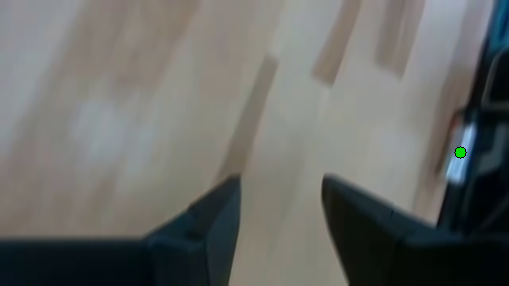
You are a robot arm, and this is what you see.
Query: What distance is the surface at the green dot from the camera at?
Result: 15.9 cm.
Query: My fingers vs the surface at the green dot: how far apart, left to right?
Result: 11.7 cm right.
